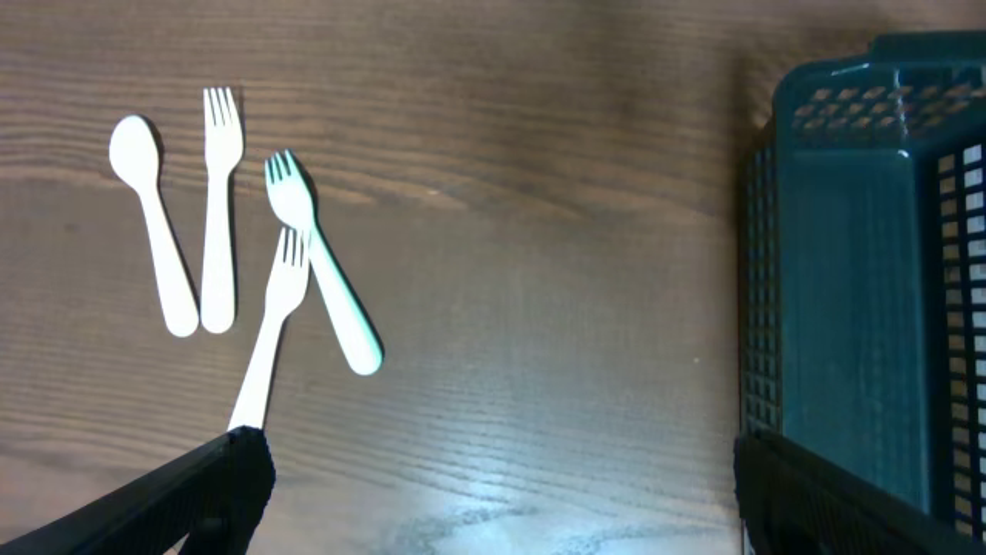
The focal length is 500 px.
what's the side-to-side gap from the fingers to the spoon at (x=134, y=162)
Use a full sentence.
With respect to the gripper tips, the lateral displacement of the spoon at (x=134, y=162) is 25.3 centimetres left.
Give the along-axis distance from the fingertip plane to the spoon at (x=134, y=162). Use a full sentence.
The fingertips would draw even with the spoon at (x=134, y=162) after a forward move of 27.5 centimetres.
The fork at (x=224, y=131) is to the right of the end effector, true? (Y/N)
N.
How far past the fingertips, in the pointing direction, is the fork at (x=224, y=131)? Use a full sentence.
The fingertips would draw even with the fork at (x=224, y=131) after a forward move of 28.1 centimetres.
